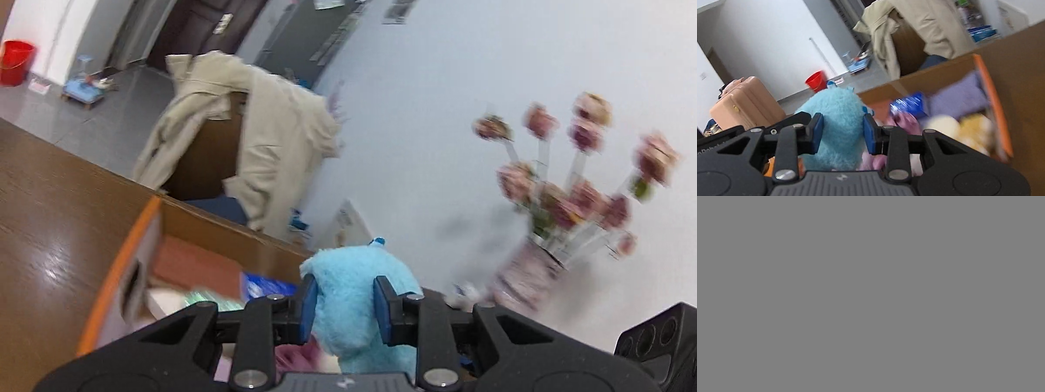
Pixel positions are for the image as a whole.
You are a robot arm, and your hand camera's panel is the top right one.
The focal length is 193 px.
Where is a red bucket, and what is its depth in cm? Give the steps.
Pixel: (815, 80)
Edge pixels: (809, 88), (826, 76)
Size in pixels = √((826 - 809)² + (88 - 76)²) = 21 px
Physical size ≈ 33.1 cm
Depth = focal length × physical size / size in pixels = 193 × 33.1 / 21 = 304.2 cm
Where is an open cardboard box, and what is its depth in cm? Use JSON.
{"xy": [994, 101], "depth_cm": 19.2}
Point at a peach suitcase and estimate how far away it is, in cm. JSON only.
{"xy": [746, 106], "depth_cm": 59.6}
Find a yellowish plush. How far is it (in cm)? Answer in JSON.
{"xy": [972, 127], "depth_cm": 20.4}
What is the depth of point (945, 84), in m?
0.346
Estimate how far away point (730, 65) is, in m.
3.940
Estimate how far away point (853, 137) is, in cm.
13.4
